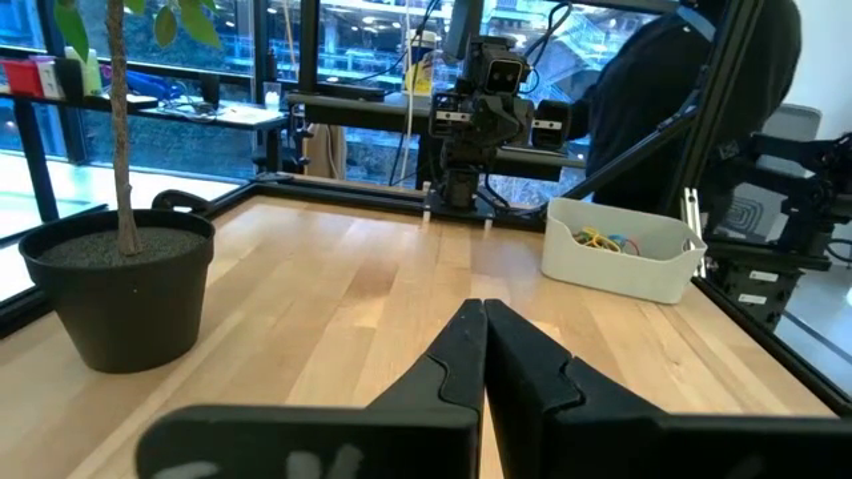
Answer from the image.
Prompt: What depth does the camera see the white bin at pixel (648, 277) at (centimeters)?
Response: It's about 53 centimeters away.

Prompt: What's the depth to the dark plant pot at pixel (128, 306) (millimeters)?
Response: It's 292 millimeters away.

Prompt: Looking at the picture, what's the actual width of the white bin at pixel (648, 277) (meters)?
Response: I'd estimate 0.18 meters.

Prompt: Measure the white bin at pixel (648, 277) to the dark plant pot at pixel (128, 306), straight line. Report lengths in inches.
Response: roughly 21 inches

